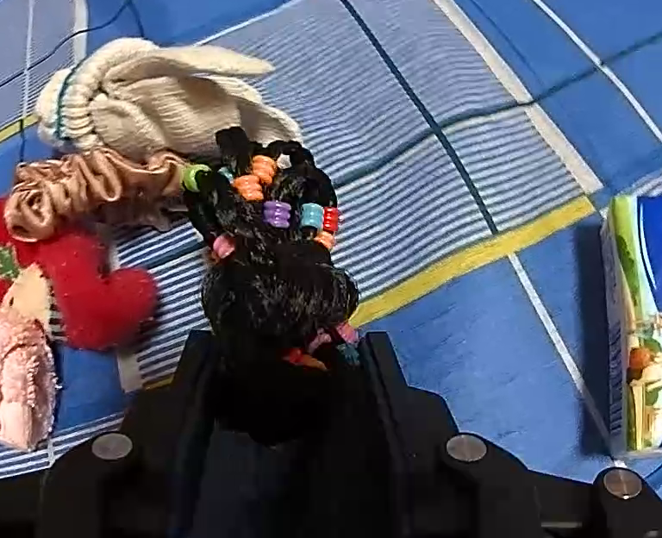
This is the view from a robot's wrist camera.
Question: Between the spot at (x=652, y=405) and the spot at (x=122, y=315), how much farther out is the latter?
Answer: about 36mm

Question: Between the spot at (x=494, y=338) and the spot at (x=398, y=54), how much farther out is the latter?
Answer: about 45mm

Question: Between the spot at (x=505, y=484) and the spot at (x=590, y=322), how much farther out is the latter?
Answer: about 79mm

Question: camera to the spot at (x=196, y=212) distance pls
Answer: about 130mm

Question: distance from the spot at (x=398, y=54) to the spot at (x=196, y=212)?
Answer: about 119mm

